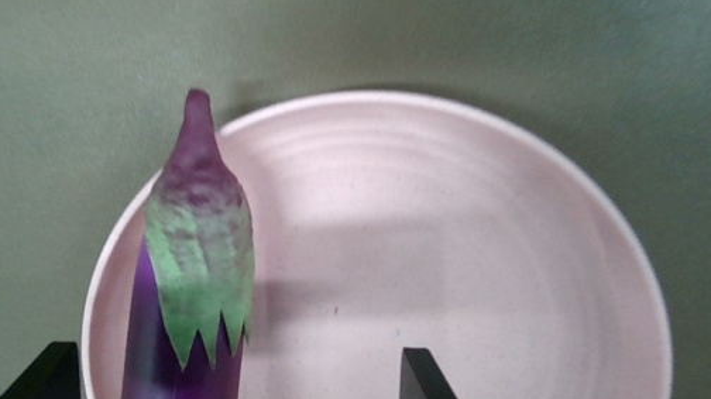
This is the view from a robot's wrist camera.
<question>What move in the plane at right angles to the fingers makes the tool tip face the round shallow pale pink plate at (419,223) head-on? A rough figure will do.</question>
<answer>6 cm to the right / 4 cm up</answer>
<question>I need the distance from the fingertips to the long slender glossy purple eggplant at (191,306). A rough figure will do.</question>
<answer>3 cm</answer>
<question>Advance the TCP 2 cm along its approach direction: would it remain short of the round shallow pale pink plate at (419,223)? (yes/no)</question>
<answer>yes</answer>
